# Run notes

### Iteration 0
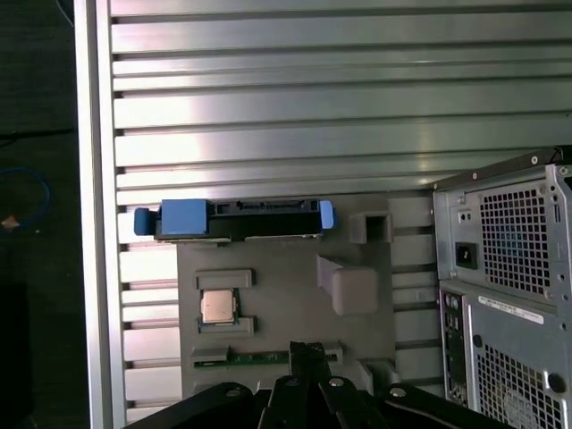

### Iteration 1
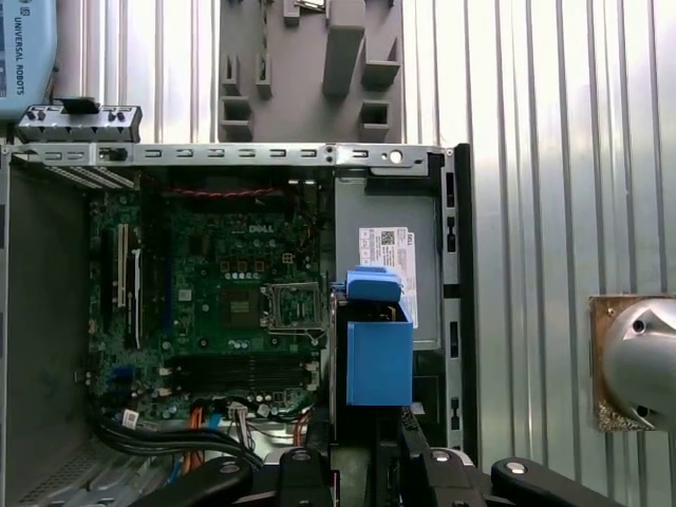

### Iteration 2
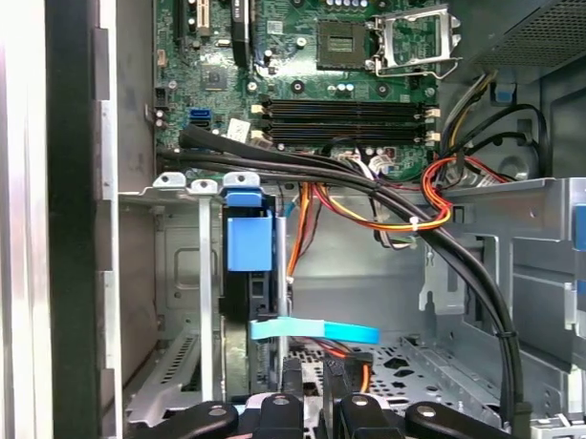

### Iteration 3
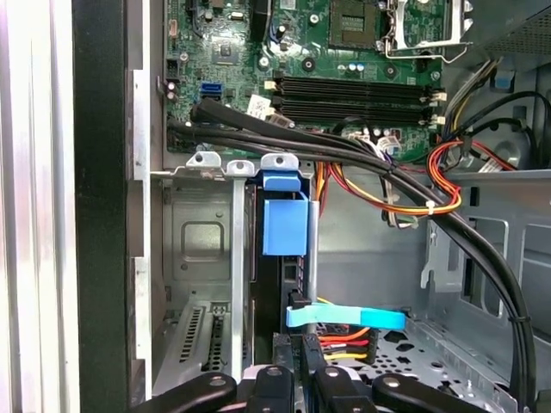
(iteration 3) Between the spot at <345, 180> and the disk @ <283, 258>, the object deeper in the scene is the spot at <345, 180>.
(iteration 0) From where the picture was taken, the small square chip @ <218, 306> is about 0.345 meters away.
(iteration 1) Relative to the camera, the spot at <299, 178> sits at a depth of 0.345 meters.
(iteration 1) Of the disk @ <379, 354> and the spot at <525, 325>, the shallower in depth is the disk @ <379, 354>.
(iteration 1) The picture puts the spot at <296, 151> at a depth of 0.301 meters.
